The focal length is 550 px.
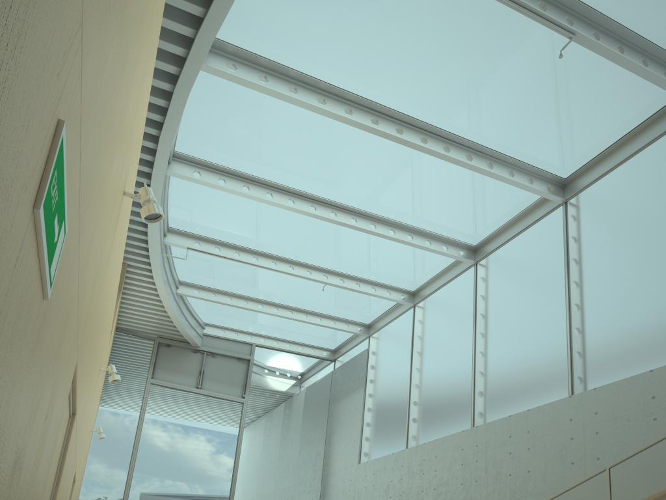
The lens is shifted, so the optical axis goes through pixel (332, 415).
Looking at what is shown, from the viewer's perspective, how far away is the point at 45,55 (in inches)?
24.7

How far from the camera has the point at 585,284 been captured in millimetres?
6191

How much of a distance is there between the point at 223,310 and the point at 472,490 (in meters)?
6.26

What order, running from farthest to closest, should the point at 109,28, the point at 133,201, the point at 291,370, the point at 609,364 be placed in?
the point at 291,370
the point at 133,201
the point at 609,364
the point at 109,28

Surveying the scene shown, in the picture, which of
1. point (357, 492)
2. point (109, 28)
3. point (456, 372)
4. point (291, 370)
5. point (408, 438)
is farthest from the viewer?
point (291, 370)

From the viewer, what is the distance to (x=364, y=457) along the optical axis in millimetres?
10422

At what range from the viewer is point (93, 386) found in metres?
4.99

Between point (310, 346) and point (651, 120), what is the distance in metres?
8.03

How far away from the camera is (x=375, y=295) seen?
9.48 meters

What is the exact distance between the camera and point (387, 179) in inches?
269

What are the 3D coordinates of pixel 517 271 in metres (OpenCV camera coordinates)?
(2.45, -1.92, 7.35)

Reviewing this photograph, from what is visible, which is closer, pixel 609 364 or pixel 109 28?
pixel 109 28

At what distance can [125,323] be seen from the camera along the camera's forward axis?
10633 mm

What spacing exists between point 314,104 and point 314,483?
7.92m

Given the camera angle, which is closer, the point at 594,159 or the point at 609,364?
the point at 609,364

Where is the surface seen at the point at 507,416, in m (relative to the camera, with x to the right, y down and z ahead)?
(2.18, 0.02, 6.89)

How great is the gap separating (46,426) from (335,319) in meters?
9.74

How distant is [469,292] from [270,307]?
3.92 meters

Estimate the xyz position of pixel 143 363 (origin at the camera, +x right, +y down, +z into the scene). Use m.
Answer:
(-3.77, -1.03, 10.99)

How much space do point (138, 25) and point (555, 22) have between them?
13.7ft

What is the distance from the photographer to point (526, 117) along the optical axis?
5767mm

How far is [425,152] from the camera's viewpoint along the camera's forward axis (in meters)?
6.01

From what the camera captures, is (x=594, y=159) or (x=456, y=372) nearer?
(x=594, y=159)
